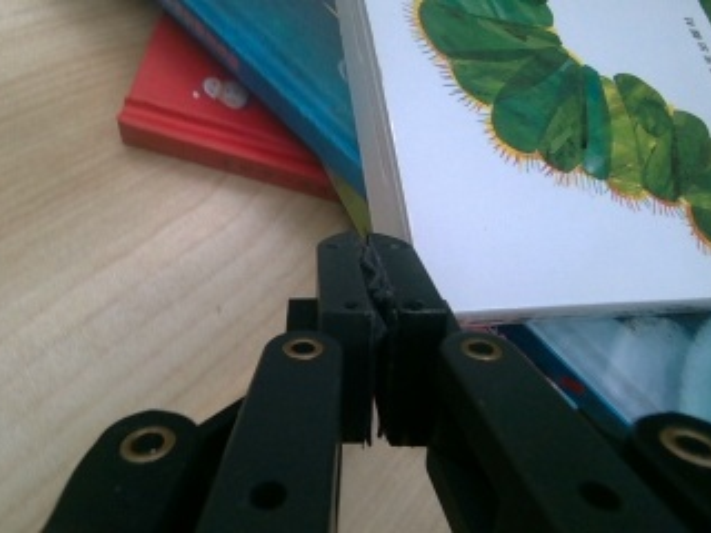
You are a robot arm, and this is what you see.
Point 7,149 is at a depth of 12 cm.
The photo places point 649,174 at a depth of 12 cm.
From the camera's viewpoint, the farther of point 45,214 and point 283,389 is point 45,214.
